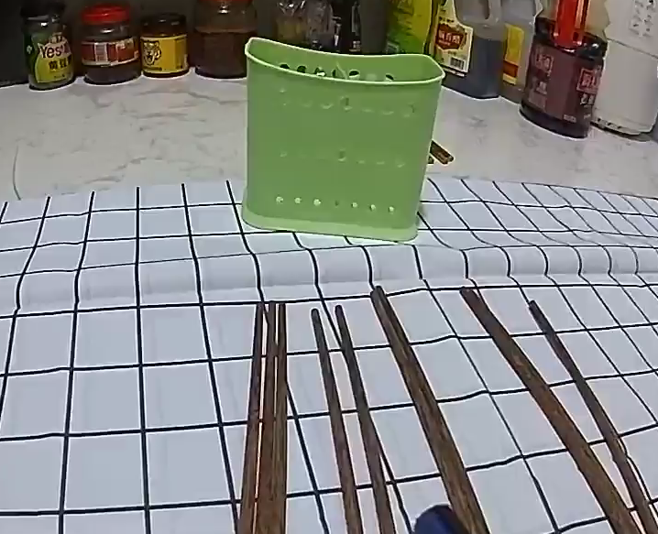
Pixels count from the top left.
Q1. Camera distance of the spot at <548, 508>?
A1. About 25.8 cm.

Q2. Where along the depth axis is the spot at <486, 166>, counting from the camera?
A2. About 62.0 cm.

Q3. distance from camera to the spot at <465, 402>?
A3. About 31.2 cm.

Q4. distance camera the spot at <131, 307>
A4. About 33.3 cm.

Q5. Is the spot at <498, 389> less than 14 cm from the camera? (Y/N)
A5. N.

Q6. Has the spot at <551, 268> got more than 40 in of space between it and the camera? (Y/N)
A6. N.

